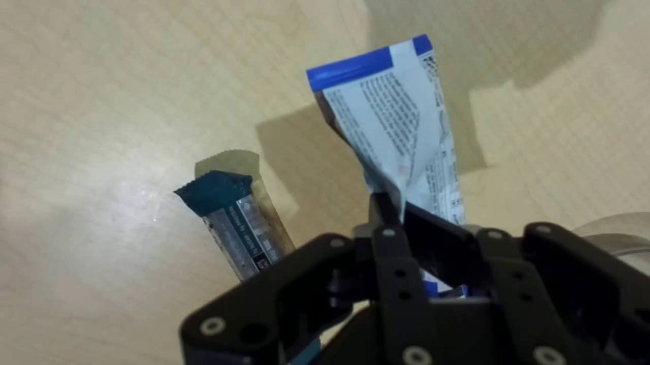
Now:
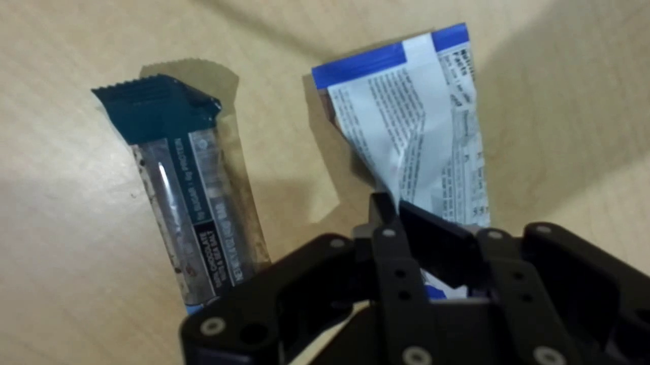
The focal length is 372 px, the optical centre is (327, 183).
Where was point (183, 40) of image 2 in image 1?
[217, 140]
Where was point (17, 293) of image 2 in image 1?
[143, 325]
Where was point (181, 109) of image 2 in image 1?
[228, 188]
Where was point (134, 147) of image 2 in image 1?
[203, 218]
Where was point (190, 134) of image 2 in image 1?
[237, 201]
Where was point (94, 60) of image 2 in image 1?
[164, 166]
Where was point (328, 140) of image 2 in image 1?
[327, 179]
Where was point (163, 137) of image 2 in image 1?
[220, 207]
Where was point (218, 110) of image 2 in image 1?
[251, 181]
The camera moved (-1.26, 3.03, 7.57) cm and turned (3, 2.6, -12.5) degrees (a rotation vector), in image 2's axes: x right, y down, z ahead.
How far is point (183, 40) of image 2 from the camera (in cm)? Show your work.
Same point in image 1: (217, 140)
Lens distortion: small
With the camera's turn undone = (217, 140) rotated by (-3, -2.6, 12.5) degrees = (209, 134)
Disparity in y = 134 - 40 = 94 px
Pixels from centre = 134 - 183 = -49 px
Depth = (focal length · move down - pixels from centre · move ahead) / disparity = (372 · 3.03 - (-49) · 7.57) / 94 = (1127.16 - (-370.93)) / 94 = 1498.09 / 94 = 15.9 cm
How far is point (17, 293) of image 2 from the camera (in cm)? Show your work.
Same point in image 1: (143, 325)
Lens distortion: small
With the camera's turn undone = (143, 325) rotated by (-3, -2.6, 12.5) degrees = (88, 304)
Disparity in x = 88 - 17 = 71 px
Pixels from centre = 88 - 327 = -239 px
Depth = (focal length · move right - pixels from centre · move ahead) / disparity = (372 · (-1.26) - (-239) · 7.57) / 71 = (-468.72 - (-1809.23)) / 71 = 1340.51 / 71 = 18.9 cm
